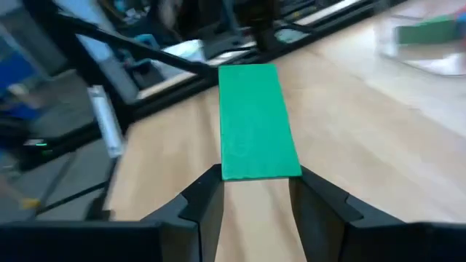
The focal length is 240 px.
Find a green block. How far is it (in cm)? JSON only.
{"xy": [259, 156], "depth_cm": 9.3}
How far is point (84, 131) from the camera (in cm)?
54.7
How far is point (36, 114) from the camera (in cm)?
337.8
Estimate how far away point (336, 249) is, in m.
0.07
